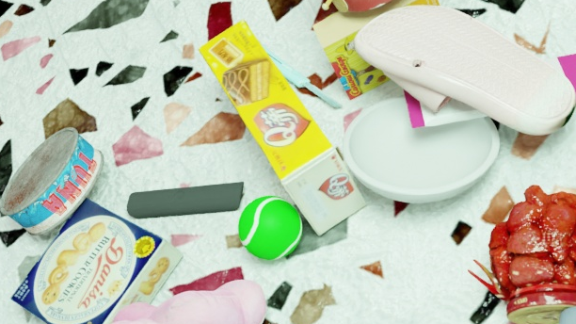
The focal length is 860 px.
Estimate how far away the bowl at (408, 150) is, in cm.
84.8
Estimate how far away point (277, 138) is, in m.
0.877
